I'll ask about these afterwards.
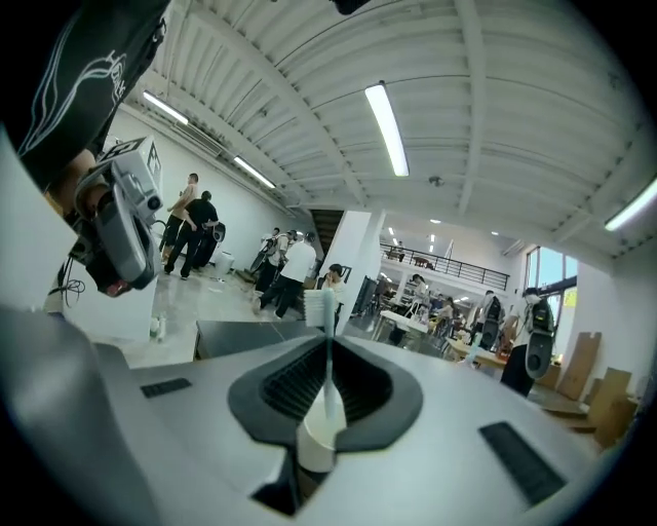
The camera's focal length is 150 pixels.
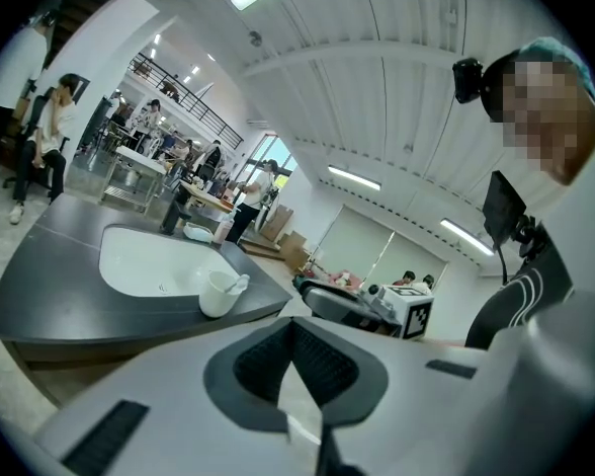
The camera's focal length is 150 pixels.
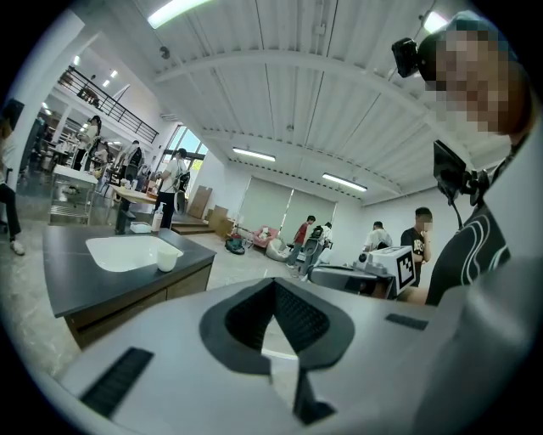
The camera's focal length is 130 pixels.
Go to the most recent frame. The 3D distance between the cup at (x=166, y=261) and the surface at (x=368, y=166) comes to 10.9 ft.
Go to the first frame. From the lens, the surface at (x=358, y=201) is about 9.8 ft away.
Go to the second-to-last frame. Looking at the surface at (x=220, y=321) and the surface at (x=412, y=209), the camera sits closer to the surface at (x=220, y=321).
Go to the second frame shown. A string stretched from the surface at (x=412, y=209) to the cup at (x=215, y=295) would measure 12.5 ft.
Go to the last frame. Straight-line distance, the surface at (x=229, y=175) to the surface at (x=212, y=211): 4.5 ft.
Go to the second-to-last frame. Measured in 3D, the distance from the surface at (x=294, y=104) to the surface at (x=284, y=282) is 10.3 ft.
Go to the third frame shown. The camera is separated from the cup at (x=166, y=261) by 1.1 ft.
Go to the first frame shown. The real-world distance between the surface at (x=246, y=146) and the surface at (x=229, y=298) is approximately 9.2 ft.
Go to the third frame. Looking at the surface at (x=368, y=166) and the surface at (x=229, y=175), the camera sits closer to the surface at (x=368, y=166).
